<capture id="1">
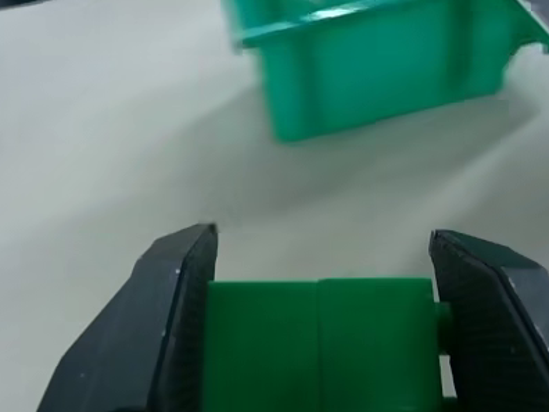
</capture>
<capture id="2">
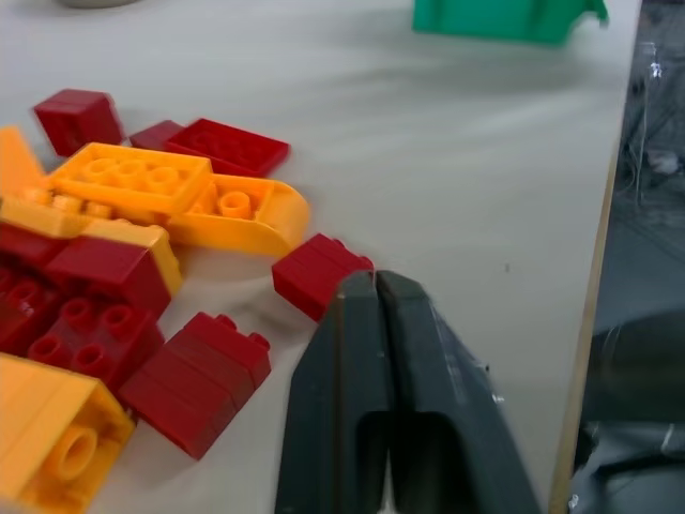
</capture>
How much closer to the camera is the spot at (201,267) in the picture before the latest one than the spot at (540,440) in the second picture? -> 3.5 cm
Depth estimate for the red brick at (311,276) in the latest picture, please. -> 16.3 cm
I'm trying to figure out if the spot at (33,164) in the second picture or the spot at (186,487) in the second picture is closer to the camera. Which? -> the spot at (186,487) in the second picture
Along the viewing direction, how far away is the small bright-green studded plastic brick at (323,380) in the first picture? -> 8.4 cm
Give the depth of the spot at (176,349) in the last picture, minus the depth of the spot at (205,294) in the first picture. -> 4.7 cm
